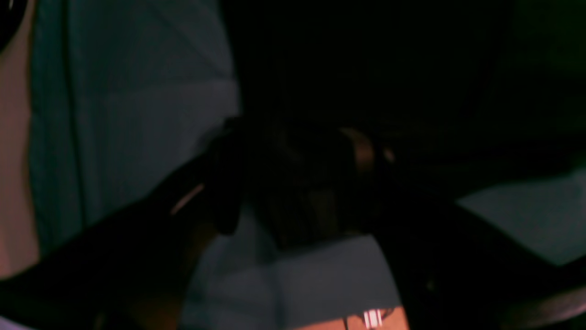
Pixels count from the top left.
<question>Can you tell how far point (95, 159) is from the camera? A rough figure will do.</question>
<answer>16 cm from the camera.</answer>
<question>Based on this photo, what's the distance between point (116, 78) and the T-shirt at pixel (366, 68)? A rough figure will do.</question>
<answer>They're about 17 cm apart.</answer>
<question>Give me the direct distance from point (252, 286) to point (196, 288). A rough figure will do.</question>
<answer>~4 cm</answer>
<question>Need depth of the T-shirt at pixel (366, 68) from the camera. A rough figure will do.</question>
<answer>Around 18 cm.</answer>
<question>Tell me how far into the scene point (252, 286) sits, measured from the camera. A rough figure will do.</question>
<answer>About 17 cm from the camera.</answer>
